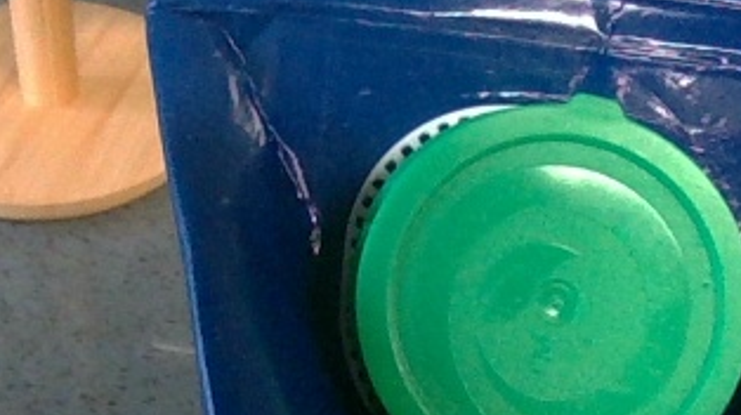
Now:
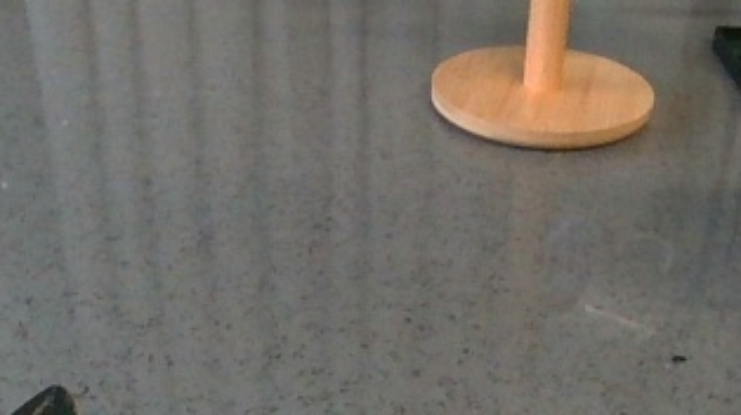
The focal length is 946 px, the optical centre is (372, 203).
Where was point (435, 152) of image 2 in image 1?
out of view
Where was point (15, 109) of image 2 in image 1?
out of view
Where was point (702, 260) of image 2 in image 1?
out of view
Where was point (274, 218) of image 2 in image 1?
out of view
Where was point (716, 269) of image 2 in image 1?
out of view
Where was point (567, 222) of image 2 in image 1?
out of view
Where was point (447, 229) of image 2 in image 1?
out of view
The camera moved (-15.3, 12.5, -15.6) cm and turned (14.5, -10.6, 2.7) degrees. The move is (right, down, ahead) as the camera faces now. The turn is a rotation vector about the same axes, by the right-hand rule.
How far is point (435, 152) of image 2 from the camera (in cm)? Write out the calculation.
Same point in image 1: out of view, so can't triangulate
Estimated depth: about 49.4 cm
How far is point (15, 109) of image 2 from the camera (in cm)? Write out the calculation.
Same point in image 1: out of view, so can't triangulate
Estimated depth: about 53.8 cm
